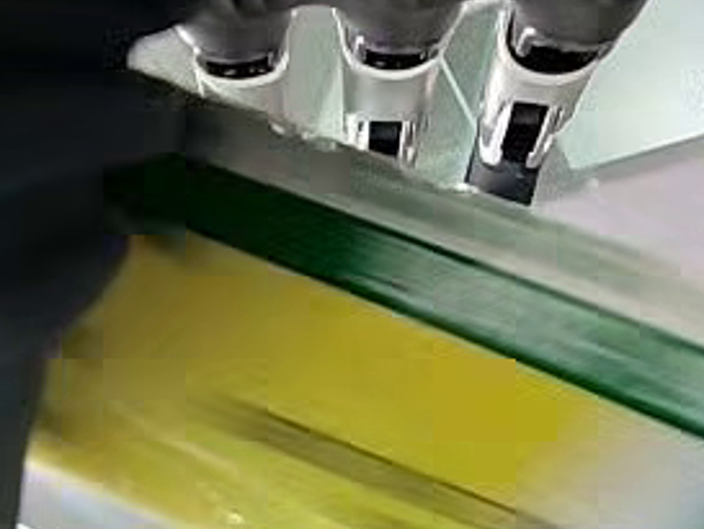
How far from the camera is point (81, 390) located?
11.9 cm

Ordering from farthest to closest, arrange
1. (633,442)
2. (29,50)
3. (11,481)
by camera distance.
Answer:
(633,442), (11,481), (29,50)

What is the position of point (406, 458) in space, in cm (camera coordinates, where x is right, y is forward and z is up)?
(0.8, 11.7, -2.8)

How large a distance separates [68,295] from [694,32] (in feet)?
2.048

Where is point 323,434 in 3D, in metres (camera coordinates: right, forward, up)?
(-0.004, 0.121, -0.026)

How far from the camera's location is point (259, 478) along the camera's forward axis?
123mm

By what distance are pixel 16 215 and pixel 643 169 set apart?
0.710 m

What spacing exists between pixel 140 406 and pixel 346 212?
4.2 cm

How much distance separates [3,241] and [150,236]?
53 mm

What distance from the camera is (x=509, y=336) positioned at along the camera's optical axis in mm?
117

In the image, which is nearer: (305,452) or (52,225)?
(52,225)

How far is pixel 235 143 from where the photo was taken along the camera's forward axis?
0.126 meters

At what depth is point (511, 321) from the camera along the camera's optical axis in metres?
0.117

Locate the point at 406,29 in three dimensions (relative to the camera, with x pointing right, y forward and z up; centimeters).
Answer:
(0.9, 14.8, 3.8)

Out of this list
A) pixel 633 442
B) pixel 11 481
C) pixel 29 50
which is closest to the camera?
pixel 29 50

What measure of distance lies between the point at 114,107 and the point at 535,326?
0.070 m

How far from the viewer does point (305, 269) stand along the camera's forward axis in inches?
4.80

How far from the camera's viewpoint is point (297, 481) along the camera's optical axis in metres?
0.122

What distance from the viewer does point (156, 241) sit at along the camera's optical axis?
11.5 cm

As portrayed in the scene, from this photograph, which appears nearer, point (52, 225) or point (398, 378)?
point (52, 225)

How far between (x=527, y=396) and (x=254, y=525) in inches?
1.92

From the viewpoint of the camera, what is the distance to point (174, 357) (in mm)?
120

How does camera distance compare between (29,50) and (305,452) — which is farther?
(305,452)
